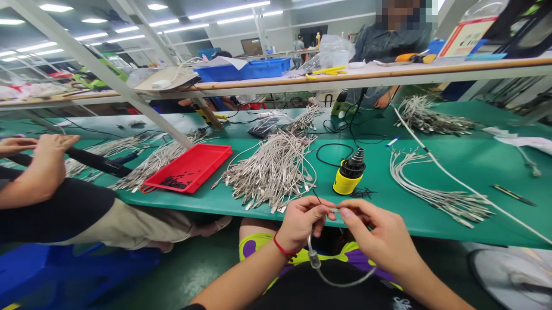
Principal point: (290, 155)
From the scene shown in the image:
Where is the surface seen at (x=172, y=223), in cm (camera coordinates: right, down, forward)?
(-70.1, 53.9, 80.7)

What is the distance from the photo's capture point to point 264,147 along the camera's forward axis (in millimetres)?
679

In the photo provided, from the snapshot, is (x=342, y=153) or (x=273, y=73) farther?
(x=342, y=153)

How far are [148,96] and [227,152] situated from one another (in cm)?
44.2

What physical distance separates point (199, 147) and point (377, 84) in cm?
94.0

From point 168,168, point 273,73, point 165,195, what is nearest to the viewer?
point 273,73

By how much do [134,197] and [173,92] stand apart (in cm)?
69.4

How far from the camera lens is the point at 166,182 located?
2.213 ft

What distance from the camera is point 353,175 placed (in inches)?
16.13

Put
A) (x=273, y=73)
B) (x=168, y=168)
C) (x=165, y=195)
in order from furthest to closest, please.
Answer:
(x=168, y=168)
(x=165, y=195)
(x=273, y=73)

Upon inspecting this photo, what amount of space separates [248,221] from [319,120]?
0.971 metres

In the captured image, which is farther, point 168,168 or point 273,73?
point 168,168

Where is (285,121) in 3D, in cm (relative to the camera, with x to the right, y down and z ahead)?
(-3.4, -32.5, 99.3)

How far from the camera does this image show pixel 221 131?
3.538 ft

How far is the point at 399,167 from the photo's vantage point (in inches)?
24.10

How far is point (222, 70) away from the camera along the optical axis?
19.72 inches

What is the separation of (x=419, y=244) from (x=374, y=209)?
0.957m

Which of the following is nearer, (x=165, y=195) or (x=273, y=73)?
(x=273, y=73)

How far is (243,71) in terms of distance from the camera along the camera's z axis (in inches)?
19.73

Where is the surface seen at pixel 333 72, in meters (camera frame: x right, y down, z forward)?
(0.144, -0.366, 0.453)

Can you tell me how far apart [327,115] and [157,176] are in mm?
1234

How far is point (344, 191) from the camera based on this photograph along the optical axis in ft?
1.609

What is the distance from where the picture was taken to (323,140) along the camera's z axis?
32.65 inches
